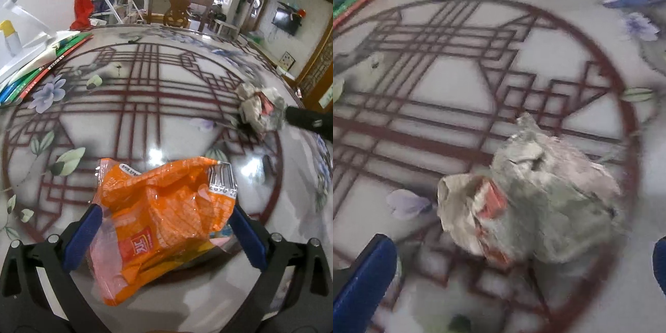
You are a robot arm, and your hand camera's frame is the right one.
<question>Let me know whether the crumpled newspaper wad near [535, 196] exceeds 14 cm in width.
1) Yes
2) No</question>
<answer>2</answer>
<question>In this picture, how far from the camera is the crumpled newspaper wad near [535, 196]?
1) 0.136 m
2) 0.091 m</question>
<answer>1</answer>
